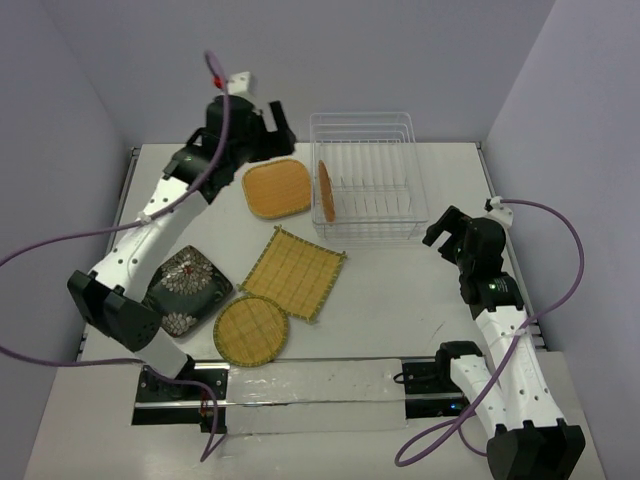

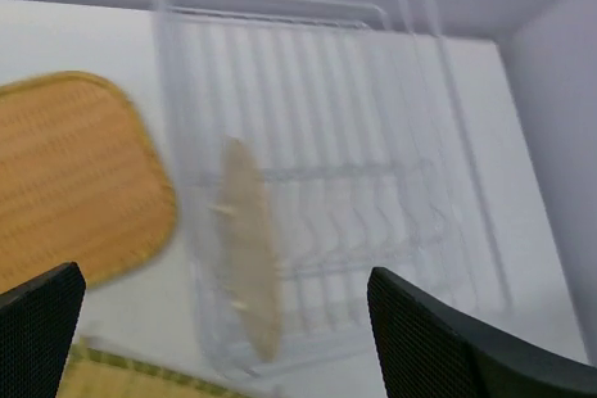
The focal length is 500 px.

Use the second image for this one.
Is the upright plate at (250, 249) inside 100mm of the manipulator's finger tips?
no
